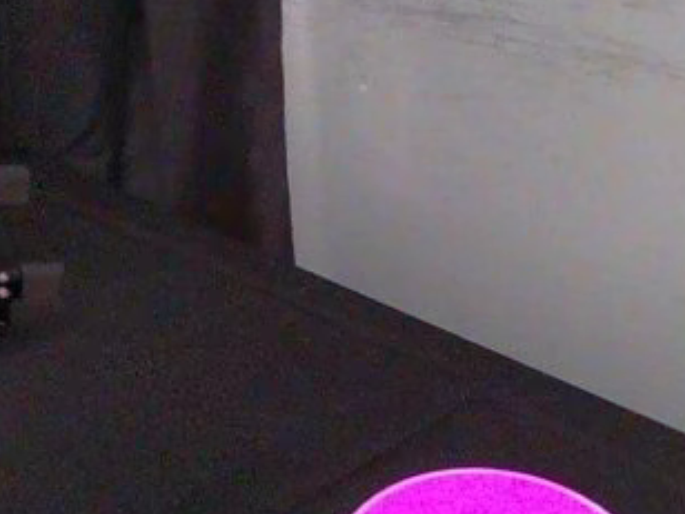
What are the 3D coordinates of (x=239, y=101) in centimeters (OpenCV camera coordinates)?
(-10.7, -16.4, 95.4)

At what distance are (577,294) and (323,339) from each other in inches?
14.50

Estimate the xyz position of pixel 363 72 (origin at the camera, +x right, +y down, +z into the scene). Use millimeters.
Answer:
(25, -197, 957)

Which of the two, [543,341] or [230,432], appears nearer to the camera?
[230,432]

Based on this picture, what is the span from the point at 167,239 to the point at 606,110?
0.393 metres

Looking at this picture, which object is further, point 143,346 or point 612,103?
point 612,103

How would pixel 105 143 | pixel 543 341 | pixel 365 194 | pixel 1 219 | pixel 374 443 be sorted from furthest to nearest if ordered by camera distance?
pixel 365 194
pixel 105 143
pixel 543 341
pixel 1 219
pixel 374 443

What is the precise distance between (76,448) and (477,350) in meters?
0.241

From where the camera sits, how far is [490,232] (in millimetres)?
890

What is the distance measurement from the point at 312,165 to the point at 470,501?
91.0cm

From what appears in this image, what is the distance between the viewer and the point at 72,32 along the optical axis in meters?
0.883

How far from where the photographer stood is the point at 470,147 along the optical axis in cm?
88.0

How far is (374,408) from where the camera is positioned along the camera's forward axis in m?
0.487

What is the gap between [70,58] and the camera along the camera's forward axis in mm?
889

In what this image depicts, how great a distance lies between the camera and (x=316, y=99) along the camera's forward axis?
3.336 ft

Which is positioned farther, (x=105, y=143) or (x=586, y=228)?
(x=105, y=143)

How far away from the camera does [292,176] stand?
1.079m

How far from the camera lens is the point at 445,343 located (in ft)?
1.815

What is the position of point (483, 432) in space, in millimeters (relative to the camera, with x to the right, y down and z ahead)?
(77, 95, 464)

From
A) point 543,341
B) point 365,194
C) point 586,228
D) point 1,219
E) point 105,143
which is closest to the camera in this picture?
point 1,219

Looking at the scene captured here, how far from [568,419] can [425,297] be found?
0.508 m

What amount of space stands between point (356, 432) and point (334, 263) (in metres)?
0.615

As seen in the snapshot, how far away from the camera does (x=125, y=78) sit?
930 mm
